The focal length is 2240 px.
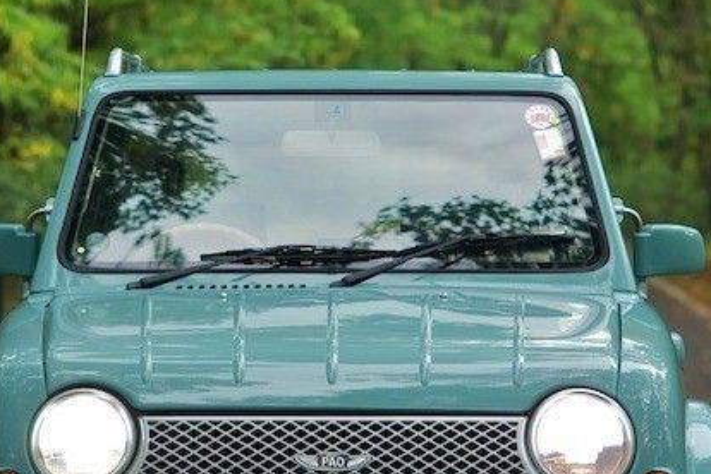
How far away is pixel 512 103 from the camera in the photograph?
6.82m

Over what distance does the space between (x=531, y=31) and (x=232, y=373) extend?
53.0 meters

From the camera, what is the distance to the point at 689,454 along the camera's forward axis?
18.9 feet

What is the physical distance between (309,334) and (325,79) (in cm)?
144

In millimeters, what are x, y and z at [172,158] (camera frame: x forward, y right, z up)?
(6654, -542, 232)

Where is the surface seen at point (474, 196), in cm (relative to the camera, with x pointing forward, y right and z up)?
(656, 35, 12)

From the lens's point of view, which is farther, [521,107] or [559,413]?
[521,107]

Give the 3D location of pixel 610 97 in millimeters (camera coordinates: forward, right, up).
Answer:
(56081, 6374, 3498)

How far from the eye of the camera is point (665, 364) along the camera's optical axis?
5576 millimetres

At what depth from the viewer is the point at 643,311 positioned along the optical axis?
6.05 meters

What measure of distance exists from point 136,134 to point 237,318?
47.8 inches

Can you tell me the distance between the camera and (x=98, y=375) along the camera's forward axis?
5.44m

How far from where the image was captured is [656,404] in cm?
547

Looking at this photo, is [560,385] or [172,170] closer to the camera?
[560,385]

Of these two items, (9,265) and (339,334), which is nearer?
(339,334)

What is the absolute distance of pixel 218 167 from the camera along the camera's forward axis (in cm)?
660

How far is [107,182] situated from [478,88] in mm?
1156

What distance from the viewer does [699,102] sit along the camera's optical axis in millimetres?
36832

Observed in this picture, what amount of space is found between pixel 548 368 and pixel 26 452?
1.28 m

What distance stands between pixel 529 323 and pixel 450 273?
552 millimetres

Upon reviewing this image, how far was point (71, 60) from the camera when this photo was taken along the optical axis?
79.0 ft
